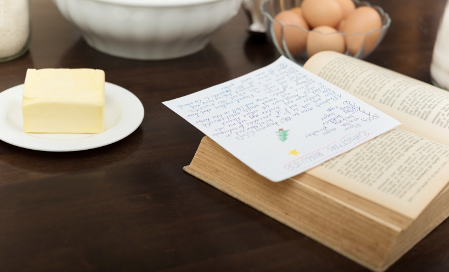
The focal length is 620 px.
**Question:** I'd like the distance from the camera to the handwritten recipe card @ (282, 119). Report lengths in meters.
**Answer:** 0.554 meters

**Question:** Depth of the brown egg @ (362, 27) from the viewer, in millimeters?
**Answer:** 718 millimeters

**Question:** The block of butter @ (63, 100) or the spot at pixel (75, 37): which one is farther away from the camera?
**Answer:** the spot at pixel (75, 37)

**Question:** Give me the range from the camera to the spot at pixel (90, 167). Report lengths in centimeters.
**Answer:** 55.1 centimeters

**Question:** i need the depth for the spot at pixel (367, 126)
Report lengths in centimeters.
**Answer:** 54.4 centimeters

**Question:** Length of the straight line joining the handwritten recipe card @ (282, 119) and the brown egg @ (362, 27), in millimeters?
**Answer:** 225 millimeters

